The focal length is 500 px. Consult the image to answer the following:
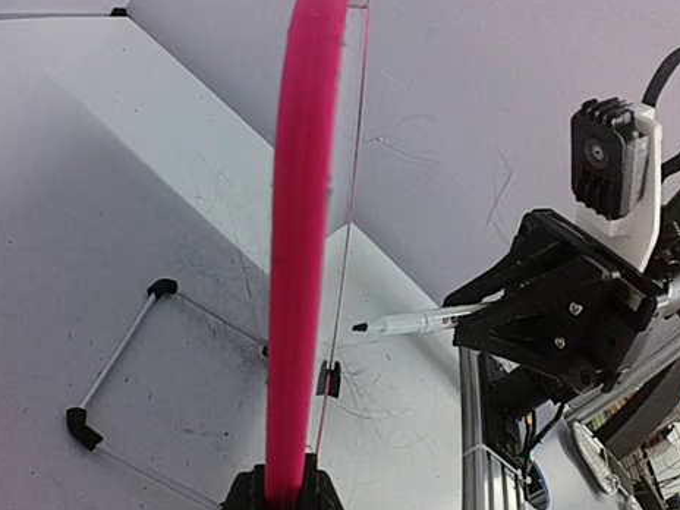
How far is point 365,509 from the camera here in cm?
35.6

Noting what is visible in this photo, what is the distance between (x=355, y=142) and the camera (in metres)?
0.706

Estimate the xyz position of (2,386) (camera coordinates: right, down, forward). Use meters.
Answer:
(-0.175, 0.072, 0.214)

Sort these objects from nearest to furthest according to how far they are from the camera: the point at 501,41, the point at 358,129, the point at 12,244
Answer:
1. the point at 12,244
2. the point at 501,41
3. the point at 358,129

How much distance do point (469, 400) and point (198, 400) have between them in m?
0.407

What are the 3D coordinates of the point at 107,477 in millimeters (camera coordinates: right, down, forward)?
(-121, 121, 230)

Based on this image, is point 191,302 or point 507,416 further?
point 507,416

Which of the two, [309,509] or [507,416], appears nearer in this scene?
[309,509]

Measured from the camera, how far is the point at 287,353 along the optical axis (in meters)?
0.068

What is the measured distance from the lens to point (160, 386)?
0.299 metres

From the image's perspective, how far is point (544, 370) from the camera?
251 mm

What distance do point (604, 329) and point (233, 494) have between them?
8.88 inches

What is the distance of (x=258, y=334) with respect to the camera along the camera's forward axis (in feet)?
1.330

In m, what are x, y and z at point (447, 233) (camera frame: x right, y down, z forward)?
(0.160, -0.031, 0.731)

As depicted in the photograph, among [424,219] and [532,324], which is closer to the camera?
[532,324]

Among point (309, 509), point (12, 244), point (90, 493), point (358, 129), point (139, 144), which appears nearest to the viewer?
point (309, 509)

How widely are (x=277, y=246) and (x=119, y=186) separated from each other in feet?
1.259

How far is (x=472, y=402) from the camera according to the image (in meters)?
0.609

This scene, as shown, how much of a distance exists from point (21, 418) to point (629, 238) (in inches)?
13.09

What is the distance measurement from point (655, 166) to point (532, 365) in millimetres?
120

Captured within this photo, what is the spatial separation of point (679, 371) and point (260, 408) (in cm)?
130.1

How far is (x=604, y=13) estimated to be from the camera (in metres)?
0.571

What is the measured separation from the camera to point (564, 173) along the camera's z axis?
0.666 meters
